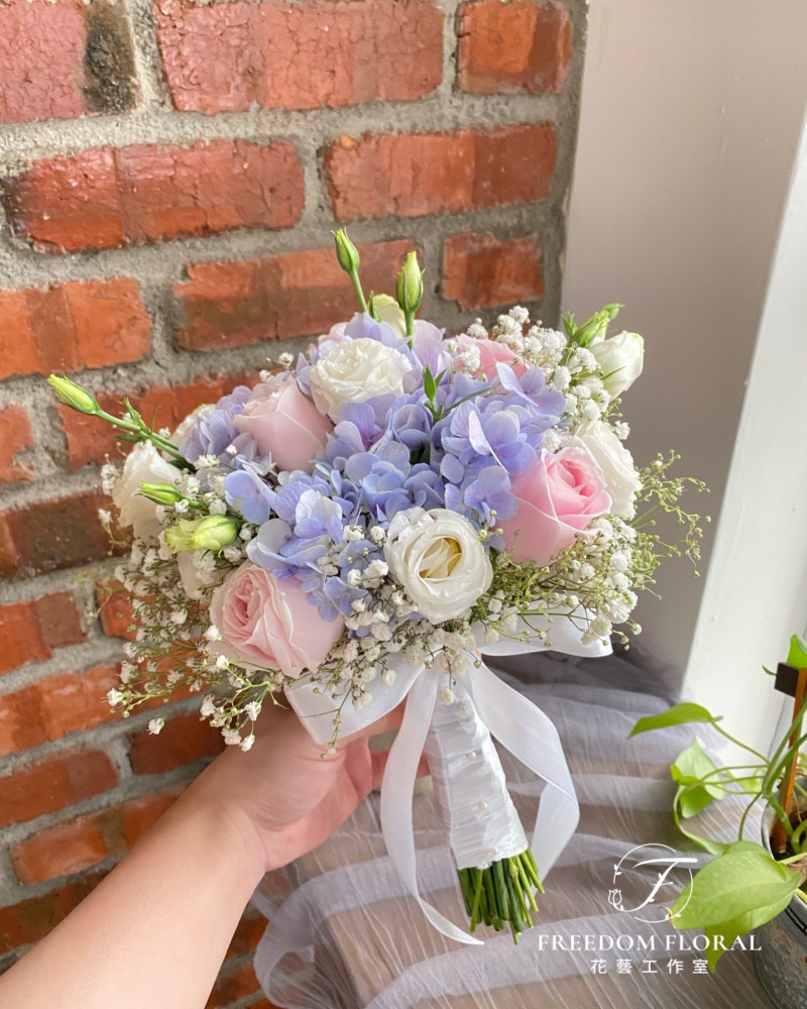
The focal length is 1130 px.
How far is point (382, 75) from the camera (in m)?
0.793
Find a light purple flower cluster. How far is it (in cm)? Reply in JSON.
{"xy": [381, 459], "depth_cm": 61.4}
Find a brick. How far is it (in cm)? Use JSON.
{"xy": [276, 296], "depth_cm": 81.5}
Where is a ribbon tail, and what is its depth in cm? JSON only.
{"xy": [404, 795], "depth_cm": 72.9}
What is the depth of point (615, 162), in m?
0.864
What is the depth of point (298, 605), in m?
0.608
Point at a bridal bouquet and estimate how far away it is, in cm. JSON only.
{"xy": [397, 554], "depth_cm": 59.2}
